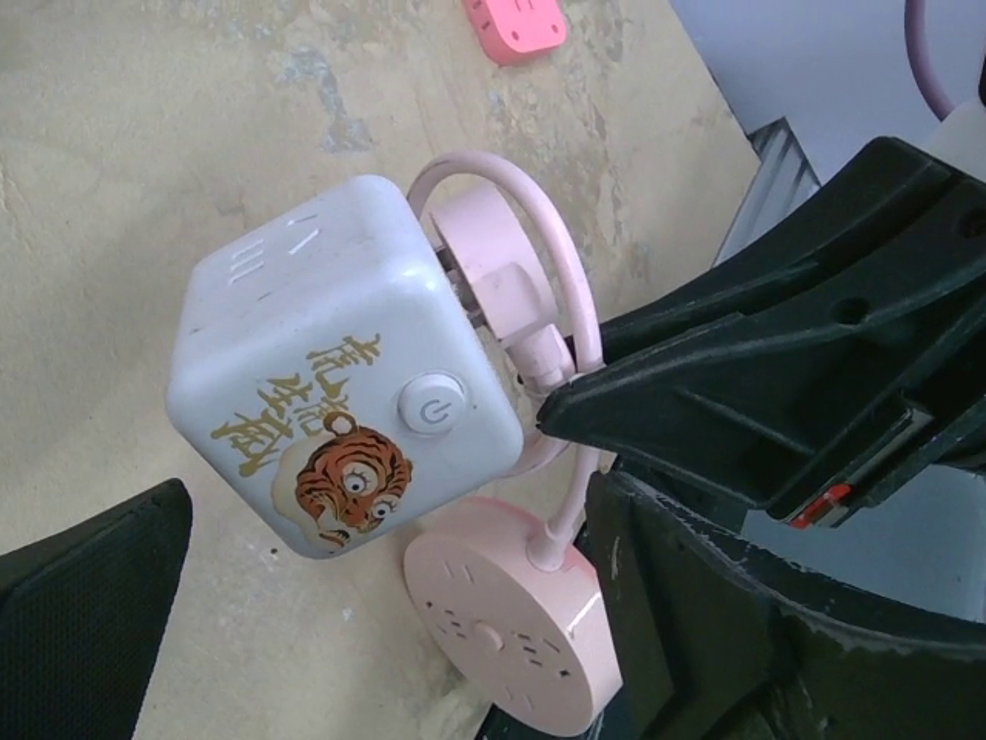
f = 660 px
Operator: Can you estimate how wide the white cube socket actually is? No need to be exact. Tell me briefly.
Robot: Just about 2 inches.
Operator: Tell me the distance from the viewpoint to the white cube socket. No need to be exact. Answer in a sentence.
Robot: Its depth is about 5 inches.
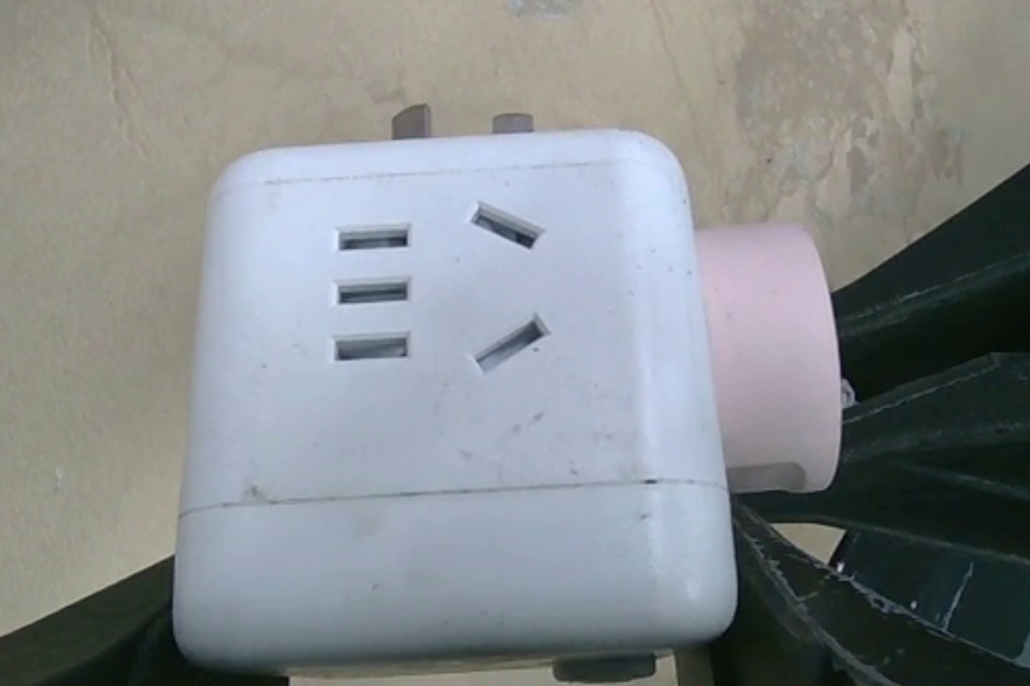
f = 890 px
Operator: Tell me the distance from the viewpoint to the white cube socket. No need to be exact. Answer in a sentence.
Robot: Its depth is about 3 inches.
